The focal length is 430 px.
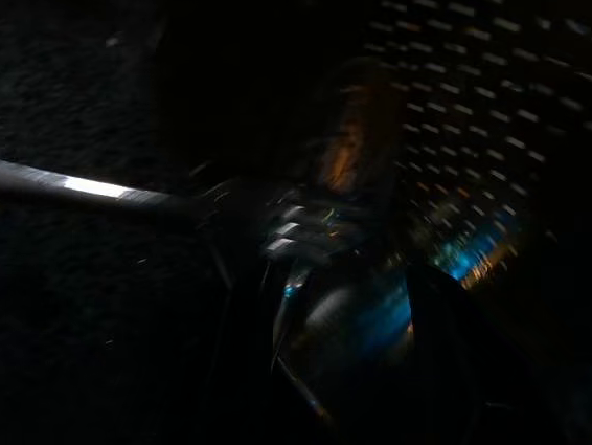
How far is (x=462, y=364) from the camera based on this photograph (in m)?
0.064

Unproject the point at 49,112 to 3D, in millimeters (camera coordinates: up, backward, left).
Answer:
(36, -138, 80)

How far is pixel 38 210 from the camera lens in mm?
134

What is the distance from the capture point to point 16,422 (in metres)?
0.135

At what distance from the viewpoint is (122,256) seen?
146 millimetres

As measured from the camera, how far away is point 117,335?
0.481ft

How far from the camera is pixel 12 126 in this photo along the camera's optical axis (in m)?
0.133

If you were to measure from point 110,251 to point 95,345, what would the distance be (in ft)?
0.103

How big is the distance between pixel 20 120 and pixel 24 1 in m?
0.038

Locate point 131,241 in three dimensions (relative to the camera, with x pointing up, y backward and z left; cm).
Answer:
(-0.6, -14.3, 5.5)

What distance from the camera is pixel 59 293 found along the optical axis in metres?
0.139

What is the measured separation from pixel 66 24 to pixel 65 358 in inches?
4.33

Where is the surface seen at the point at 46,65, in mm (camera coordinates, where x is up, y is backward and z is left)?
(51, -138, 81)

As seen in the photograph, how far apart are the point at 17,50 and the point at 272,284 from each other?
4.67 inches

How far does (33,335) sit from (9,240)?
0.031 m

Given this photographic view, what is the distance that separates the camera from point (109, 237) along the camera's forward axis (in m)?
0.143

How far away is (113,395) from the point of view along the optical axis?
14.7cm
